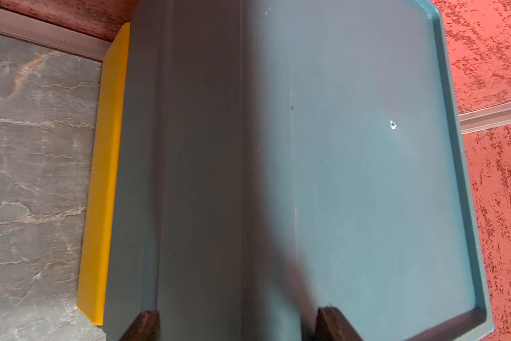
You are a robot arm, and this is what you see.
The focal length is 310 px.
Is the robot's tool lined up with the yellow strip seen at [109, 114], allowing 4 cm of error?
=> no
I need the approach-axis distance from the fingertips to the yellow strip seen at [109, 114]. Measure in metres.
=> 0.162 m
